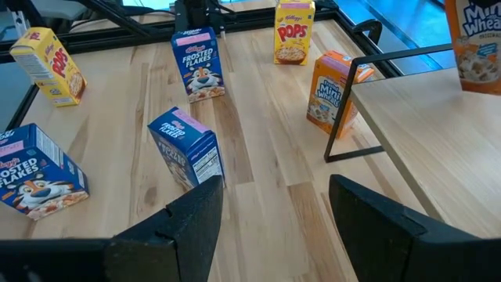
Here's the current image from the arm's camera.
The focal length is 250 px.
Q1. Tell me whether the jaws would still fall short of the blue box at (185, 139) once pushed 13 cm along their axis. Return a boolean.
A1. true

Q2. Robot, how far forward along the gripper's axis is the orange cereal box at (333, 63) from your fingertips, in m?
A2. 0.278 m

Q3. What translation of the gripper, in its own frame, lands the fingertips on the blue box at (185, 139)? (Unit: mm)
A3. 87 mm to the left, 39 mm down, 163 mm forward

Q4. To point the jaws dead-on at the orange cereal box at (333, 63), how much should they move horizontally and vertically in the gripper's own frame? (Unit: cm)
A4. 9.8 cm to the right, 3.3 cm up

